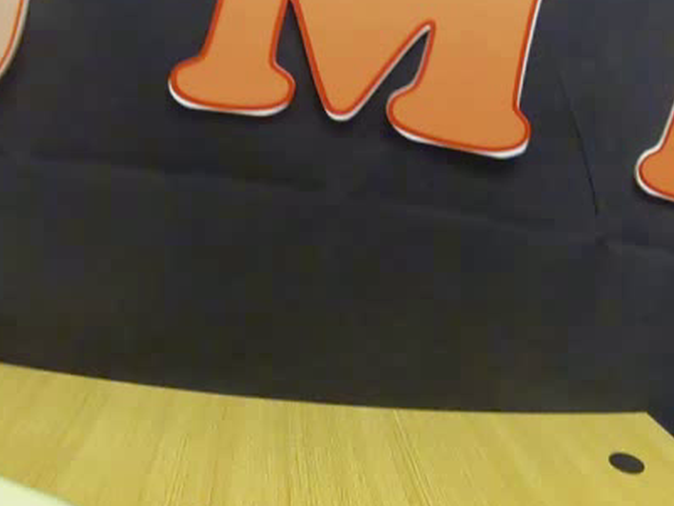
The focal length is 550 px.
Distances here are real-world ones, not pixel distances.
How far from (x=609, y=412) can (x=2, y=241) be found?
0.861 meters

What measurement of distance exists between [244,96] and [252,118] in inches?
1.07

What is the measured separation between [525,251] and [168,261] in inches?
15.79

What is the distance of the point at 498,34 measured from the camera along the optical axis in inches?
19.60

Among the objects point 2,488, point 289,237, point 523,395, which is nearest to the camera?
point 2,488

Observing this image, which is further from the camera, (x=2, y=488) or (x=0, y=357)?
(x=0, y=357)

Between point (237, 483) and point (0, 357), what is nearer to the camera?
point (237, 483)

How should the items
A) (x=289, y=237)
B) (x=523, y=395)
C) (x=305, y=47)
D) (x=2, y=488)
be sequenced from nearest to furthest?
(x=2, y=488) → (x=305, y=47) → (x=289, y=237) → (x=523, y=395)

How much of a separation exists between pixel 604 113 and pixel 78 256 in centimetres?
61.8

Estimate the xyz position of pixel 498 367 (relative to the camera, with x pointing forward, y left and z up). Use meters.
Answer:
(0.653, -0.207, -0.164)

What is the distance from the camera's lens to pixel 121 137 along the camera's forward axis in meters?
0.508

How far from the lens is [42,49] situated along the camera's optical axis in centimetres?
46.2

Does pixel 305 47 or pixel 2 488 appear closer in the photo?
pixel 2 488

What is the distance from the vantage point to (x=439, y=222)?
0.579 metres

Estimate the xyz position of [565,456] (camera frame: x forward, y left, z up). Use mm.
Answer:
(611, -299, -297)

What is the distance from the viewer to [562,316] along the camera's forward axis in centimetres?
62.4

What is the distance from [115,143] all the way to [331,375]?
39.8cm

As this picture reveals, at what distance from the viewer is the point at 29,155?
0.503 metres

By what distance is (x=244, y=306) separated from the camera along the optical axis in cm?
60.0

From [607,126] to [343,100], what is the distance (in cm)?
30.2

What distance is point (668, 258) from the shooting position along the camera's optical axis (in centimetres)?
60.7

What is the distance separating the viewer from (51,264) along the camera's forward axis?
0.555 m

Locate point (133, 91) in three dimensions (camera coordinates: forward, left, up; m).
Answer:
(0.491, 0.203, 0.186)
